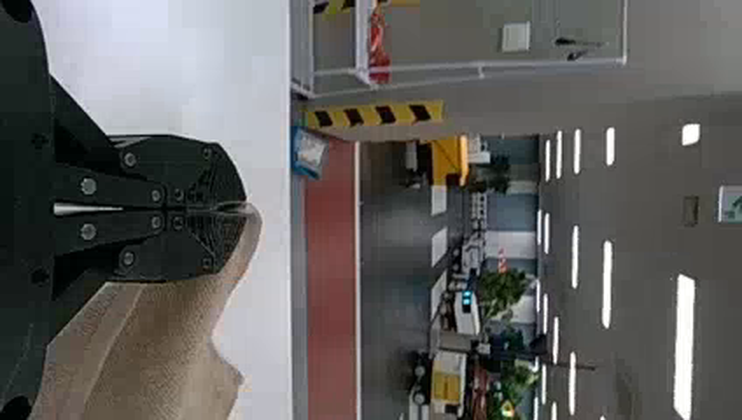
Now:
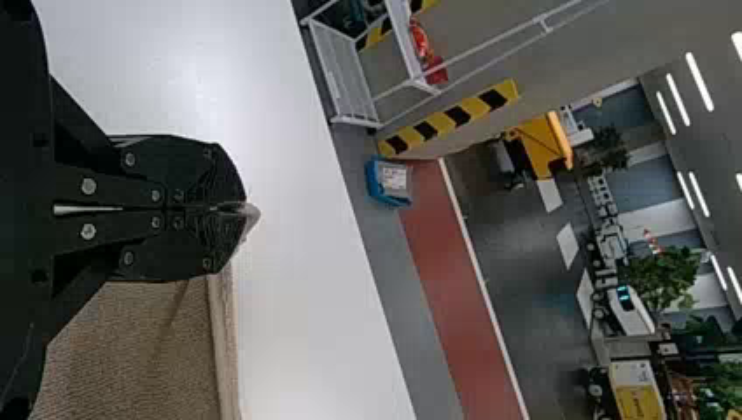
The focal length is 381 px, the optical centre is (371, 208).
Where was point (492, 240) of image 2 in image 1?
[378, 229]
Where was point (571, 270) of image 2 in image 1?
[435, 267]
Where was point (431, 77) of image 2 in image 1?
[374, 76]
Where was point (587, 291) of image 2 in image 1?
[440, 289]
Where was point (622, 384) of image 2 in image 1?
[440, 369]
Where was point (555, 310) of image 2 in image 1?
[410, 299]
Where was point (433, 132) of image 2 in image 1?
[359, 120]
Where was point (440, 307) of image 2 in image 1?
[315, 277]
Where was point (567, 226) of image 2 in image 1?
[444, 230]
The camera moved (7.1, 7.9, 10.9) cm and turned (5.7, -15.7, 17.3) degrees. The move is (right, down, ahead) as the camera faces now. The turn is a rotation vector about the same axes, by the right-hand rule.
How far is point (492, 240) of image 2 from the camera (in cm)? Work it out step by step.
Same point in image 1: (378, 229)
Lens distortion: small
Without the rotation = (378, 229) rotated by (-5.7, 15.7, -17.3) degrees = (497, 249)
Parallax in y = 249 - 240 = 9 px, too small to triangulate
Estimated depth ≈ 340.9 cm
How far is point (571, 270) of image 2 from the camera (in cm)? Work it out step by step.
Same point in image 1: (435, 267)
Lens distortion: small
Without the rotation = (435, 267) rotated by (-5.7, 15.7, -17.3) degrees = (575, 273)
Parallax in x = 575 - 571 = 4 px, too small to triangulate
Estimated depth ≈ 594.5 cm
